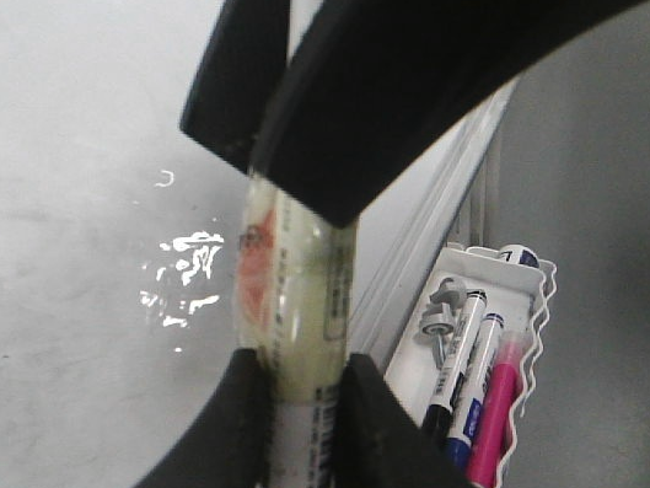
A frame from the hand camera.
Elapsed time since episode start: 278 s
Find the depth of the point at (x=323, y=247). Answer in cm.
10.6

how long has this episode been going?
It's been running for 278 s.

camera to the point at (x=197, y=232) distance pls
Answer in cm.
20.1

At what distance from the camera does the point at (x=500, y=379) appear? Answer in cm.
40.7

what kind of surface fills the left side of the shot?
It's a smooth, shiny, pale grey-white surface that looks like a whiteboard.

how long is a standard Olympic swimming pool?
50 metres

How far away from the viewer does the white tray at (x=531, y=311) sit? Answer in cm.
47.9

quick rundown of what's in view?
Black gripper fingers holding a pale pen-like object, a glossy light panel, and a white tray with pens and a small grey metallic-looking piece.

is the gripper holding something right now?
Yes, it has a pale pen-like object between its fingers.

